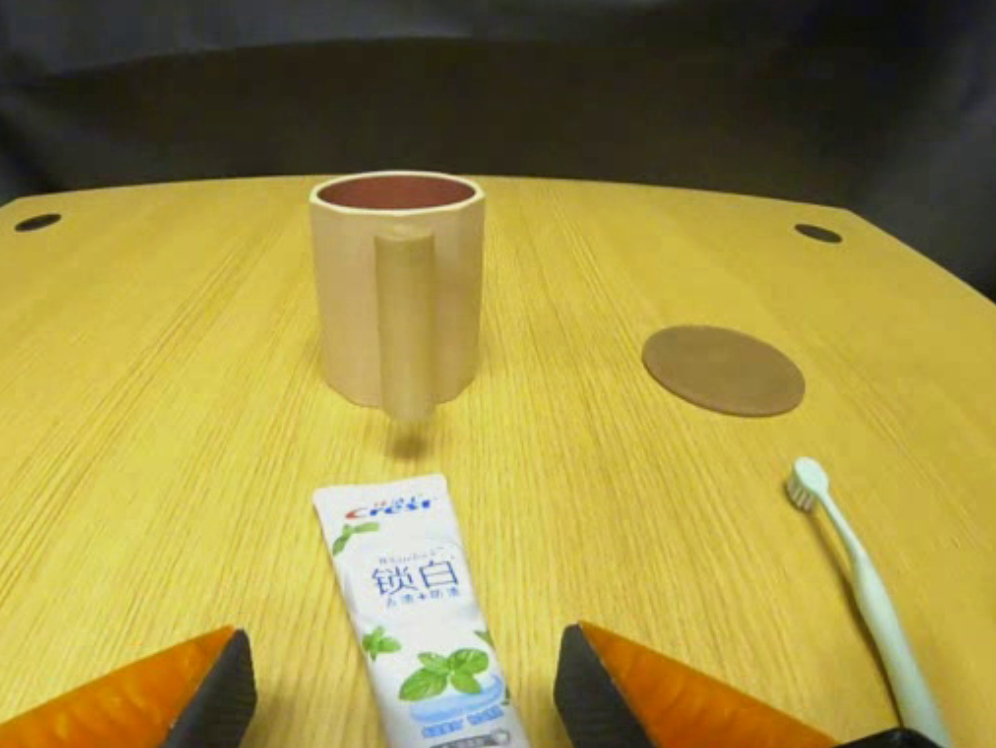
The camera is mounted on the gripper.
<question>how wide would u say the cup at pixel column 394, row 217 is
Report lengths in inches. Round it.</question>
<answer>It's about 3 in across.</answer>
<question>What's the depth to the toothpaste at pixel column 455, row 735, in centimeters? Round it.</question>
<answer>Approximately 14 cm.</answer>
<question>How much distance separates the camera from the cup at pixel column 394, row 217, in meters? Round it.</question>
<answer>Around 0.23 m.</answer>
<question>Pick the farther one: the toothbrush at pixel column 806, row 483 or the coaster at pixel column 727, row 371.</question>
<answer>The coaster is further away.</answer>
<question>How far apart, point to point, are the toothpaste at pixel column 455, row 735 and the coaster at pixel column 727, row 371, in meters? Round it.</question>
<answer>Estimated: 0.26 m.</answer>
